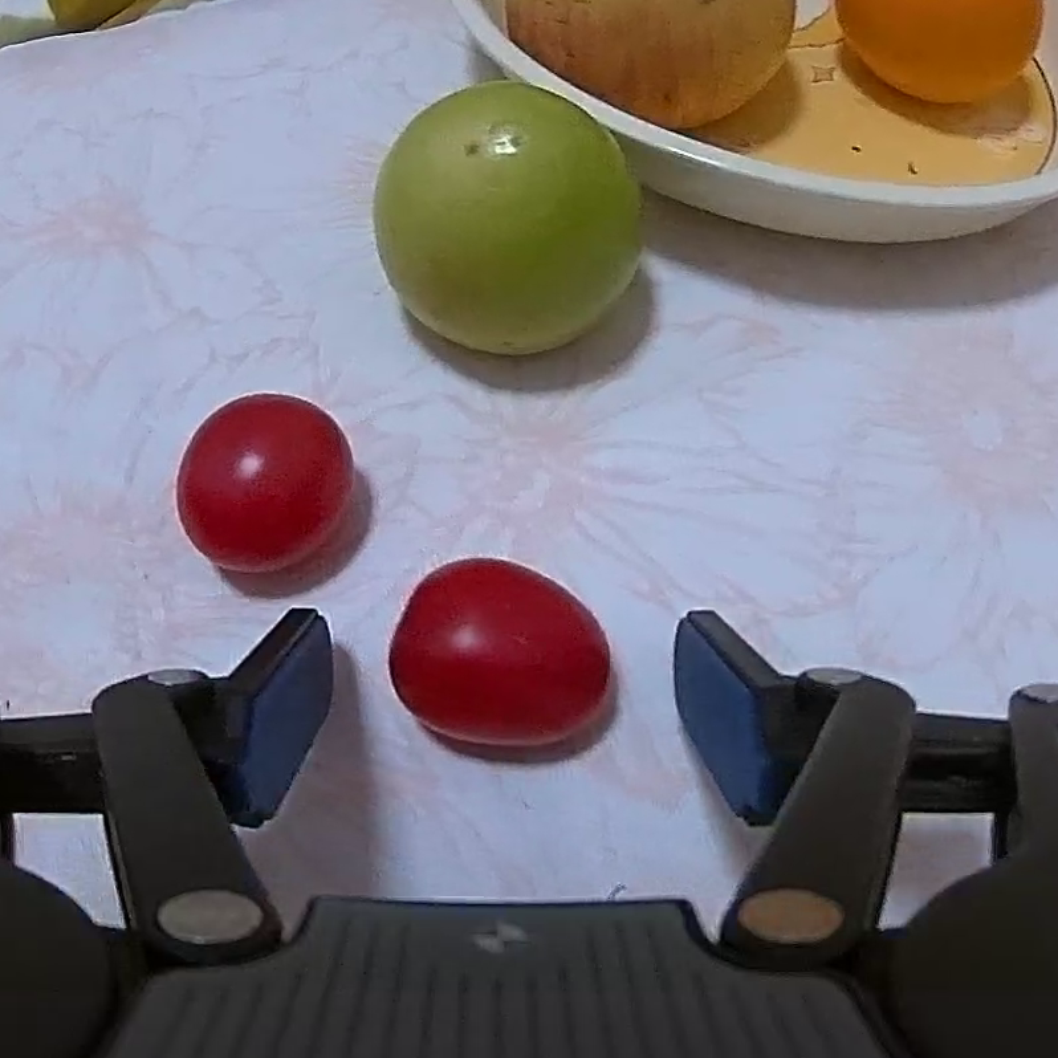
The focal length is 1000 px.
Sorting detections by x descending, would the red cherry tomato at column 265, row 470 come before or after an object sitting exactly at the image centre?
After.
In the camera image, is it false that the red cherry tomato at column 265, row 470 isn't on the green fruit at column 508, row 194's right?
No.
If y grows downward from the top of the photo, does the green fruit at column 508, row 194 have a bigger y than the red cherry tomato at column 265, row 470?
No.
